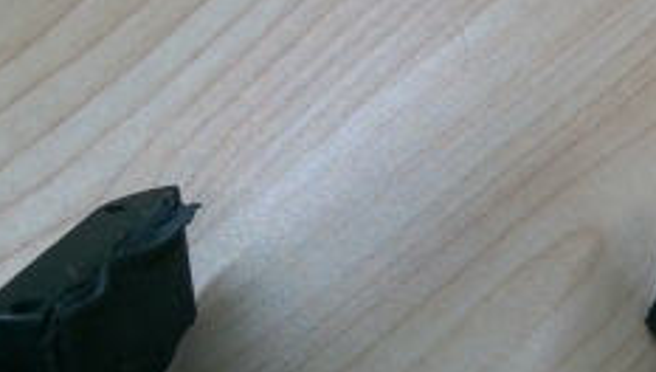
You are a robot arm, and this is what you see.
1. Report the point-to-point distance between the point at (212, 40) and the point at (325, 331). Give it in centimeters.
6.5 cm
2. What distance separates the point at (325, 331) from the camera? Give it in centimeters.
10.0 cm
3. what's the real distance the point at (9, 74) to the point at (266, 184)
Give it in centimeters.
5.8 cm
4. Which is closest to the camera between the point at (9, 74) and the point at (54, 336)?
the point at (54, 336)
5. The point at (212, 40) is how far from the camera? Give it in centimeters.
13.0 cm
